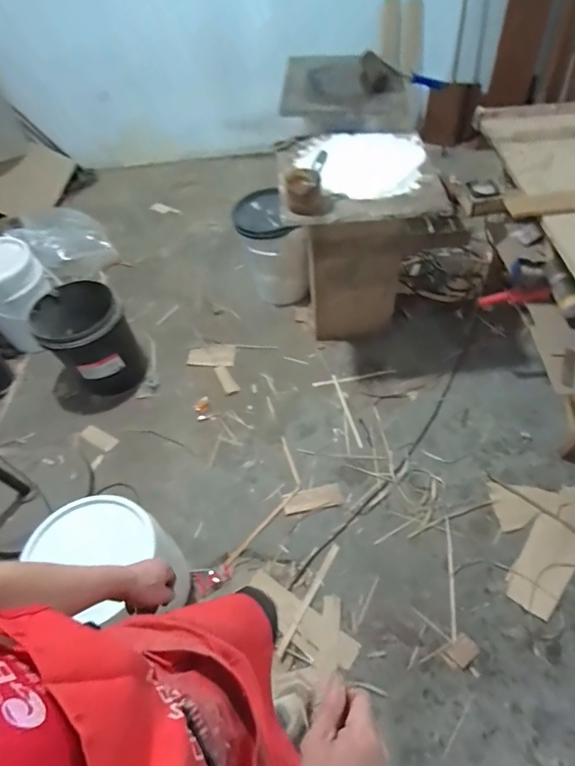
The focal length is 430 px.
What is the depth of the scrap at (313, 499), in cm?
160.3
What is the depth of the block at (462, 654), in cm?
129.2
